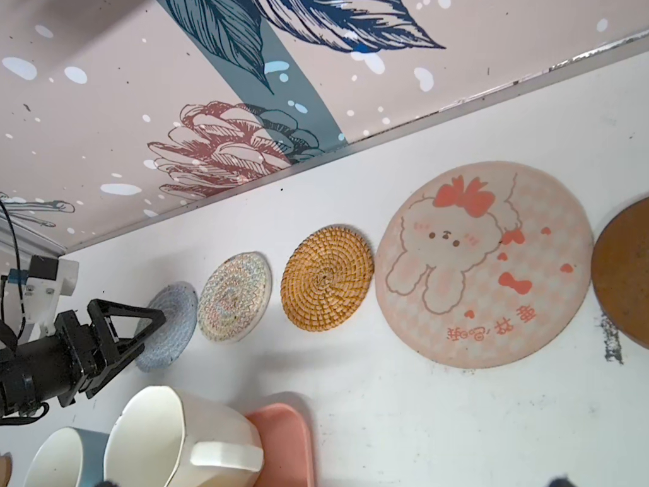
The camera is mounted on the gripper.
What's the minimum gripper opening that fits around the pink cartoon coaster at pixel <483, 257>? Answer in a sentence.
I'd estimate 6.9 in.
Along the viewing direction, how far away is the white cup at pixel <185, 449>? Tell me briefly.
Approximately 11.5 in.
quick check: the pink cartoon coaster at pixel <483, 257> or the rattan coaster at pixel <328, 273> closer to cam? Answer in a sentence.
The closer one is the pink cartoon coaster.
